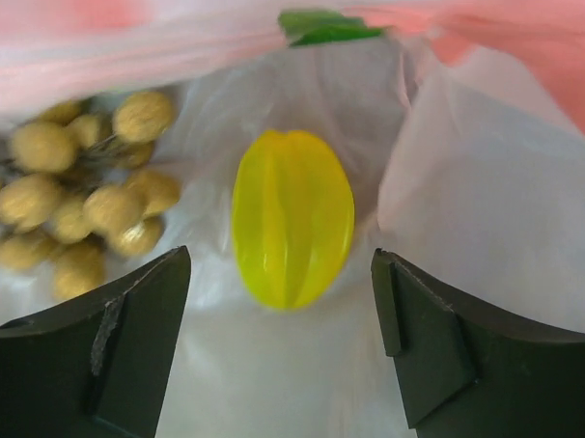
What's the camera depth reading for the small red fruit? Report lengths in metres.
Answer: I can't tell, because I don't see any small red fruit.
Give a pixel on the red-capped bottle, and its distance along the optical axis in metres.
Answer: No red-capped bottle in view, so I can't say.
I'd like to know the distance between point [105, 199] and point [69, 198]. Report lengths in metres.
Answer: 0.023 m.
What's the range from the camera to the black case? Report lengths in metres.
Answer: I can't see the black case here.
